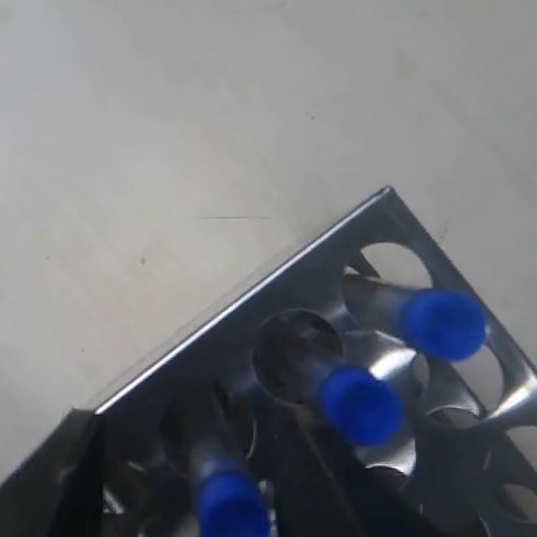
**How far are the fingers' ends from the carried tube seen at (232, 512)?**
23mm

